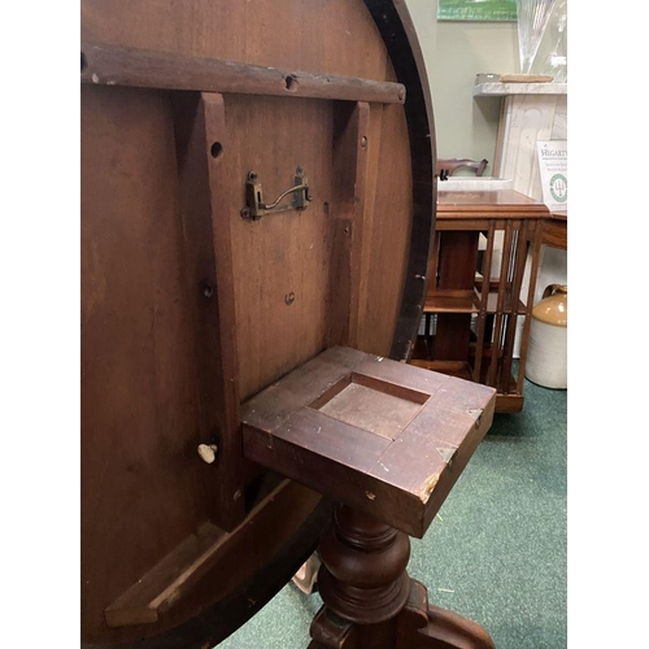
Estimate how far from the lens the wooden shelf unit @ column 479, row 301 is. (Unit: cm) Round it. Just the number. 276
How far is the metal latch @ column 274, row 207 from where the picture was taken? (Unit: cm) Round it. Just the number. 119
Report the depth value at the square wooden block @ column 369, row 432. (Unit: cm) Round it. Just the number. 116
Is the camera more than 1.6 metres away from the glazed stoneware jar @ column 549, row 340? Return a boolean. True
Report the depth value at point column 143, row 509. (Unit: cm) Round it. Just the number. 111
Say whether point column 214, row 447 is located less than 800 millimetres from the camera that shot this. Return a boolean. False
